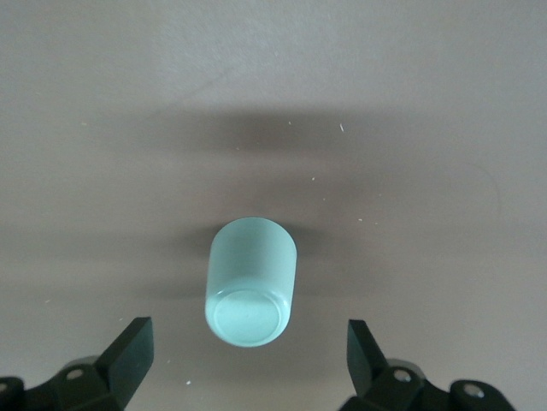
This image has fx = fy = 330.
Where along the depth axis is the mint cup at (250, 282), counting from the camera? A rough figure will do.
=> approx. 0.21 m
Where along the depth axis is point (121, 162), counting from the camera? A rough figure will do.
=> approx. 0.26 m
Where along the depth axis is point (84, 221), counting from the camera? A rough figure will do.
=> approx. 0.28 m
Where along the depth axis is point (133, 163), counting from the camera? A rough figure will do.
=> approx. 0.26 m
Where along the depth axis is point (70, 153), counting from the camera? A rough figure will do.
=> approx. 0.26 m
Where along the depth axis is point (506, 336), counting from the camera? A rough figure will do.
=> approx. 0.33 m
